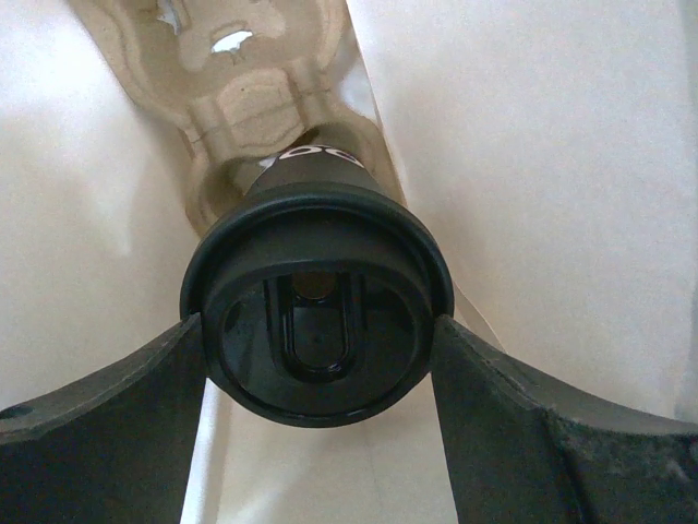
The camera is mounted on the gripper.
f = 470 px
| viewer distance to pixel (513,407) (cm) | 8 |
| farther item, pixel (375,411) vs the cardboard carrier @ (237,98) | cardboard carrier @ (237,98) |
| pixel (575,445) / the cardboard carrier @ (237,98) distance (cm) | 20 |
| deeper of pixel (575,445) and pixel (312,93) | pixel (312,93) |
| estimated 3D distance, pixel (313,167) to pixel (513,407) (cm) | 12 |
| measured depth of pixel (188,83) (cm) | 22 |
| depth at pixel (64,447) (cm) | 6 |
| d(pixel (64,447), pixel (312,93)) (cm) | 20 |
